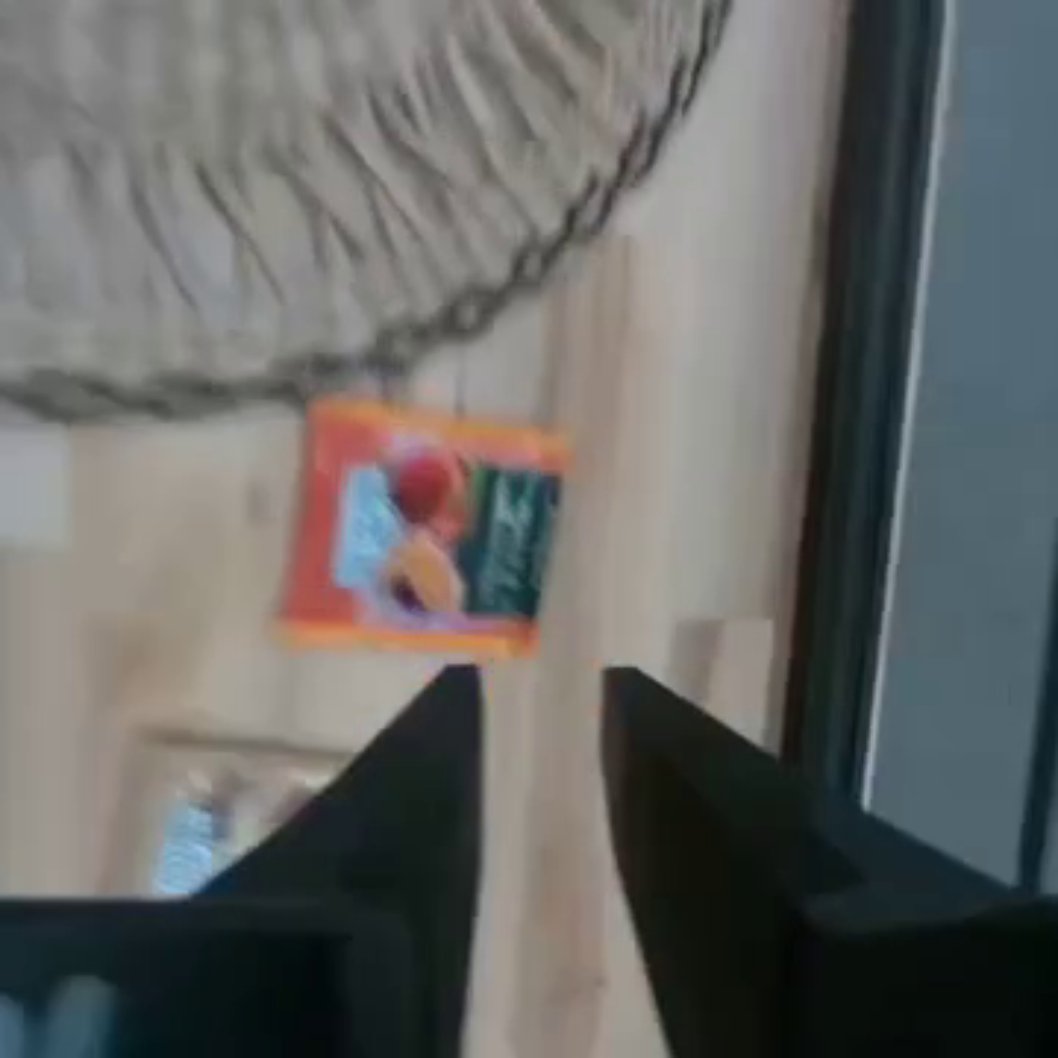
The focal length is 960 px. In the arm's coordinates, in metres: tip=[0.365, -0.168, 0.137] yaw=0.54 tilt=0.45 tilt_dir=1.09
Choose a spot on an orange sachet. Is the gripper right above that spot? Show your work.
Orange sachet: at (424, 527)
Going straight down, the gripper lands at: (272, 534)
Gap right in the image ~ 0.041 m
Gap up in the image ~ 0.001 m
Image right, in the arm's axes = (cos(yaw), sin(yaw)) = (cos(0.54), sin(0.54)) = (0.858, 0.514)
Image up, in the arm's axes = (-sin(yaw), cos(yaw)) = (-0.514, 0.858)
Move = gap right * image right + gap up * image up = 0.041 * (0.858, 0.514) + 0.001 * (-0.514, 0.858) = (0.035, 0.022) m
Goal = tip + move = (0.365, -0.168) + (0.035, 0.022) = (0.400, -0.146) m
Length of the move = sqrt(0.035**2 + 0.022**2) = 0.041 m
Lined up (within 0.02 m)? 0.041 >= 0.02, so no
